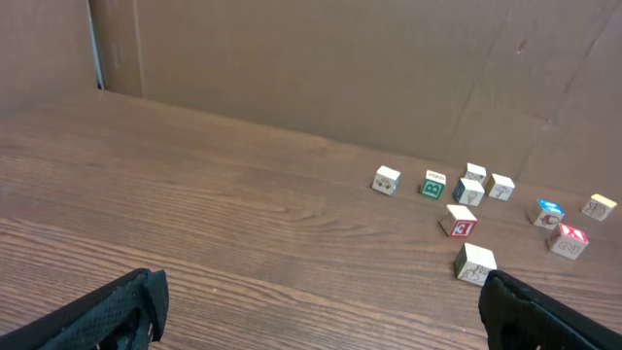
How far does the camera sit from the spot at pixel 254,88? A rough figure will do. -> 0.63m
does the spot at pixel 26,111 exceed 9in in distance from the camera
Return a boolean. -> True
